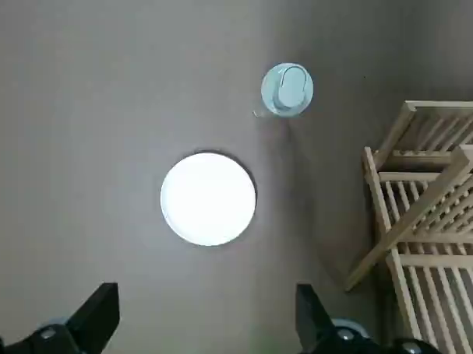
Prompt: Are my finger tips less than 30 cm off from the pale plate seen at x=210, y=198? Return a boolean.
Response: False

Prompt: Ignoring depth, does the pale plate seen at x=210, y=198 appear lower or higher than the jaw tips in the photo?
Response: Higher

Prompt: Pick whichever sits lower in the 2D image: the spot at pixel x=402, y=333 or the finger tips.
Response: The spot at pixel x=402, y=333

